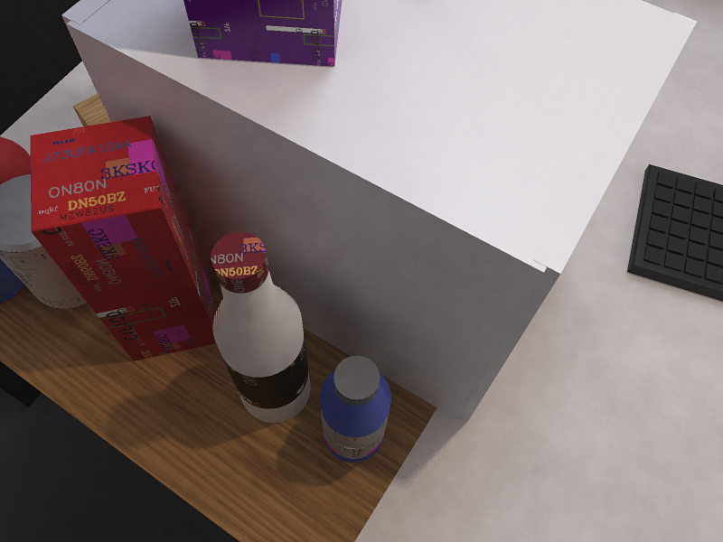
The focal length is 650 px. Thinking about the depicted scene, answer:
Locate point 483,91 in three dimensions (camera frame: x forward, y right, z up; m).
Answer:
(0.375, 0.070, 0.103)

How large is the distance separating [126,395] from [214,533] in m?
0.877

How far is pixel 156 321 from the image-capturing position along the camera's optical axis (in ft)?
1.688

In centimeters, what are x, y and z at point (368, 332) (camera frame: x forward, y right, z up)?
(51.0, 0.5, -4.9)

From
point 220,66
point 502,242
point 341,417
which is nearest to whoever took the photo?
point 502,242

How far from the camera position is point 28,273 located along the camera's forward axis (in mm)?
527

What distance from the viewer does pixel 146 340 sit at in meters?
0.539

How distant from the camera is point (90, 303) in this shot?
46.6 centimetres

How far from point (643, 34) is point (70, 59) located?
962 mm

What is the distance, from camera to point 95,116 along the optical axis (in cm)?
65.0

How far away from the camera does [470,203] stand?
13.27 inches

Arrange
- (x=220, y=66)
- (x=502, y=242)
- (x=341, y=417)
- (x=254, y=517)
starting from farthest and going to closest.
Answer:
(x=254, y=517)
(x=341, y=417)
(x=220, y=66)
(x=502, y=242)

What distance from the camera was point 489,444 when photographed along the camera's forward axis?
54.4 cm

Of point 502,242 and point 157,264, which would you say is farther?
point 157,264

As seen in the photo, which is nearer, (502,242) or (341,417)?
(502,242)

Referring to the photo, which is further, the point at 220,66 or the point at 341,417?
the point at 341,417

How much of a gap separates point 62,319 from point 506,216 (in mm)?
433

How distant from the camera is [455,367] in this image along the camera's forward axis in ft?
1.537

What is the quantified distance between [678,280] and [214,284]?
0.434 m

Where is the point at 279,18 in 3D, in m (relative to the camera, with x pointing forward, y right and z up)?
(0.352, -0.044, 0.137)

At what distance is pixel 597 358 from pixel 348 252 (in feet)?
0.948

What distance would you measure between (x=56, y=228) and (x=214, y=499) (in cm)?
25.4

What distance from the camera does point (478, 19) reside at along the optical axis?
40.3 centimetres
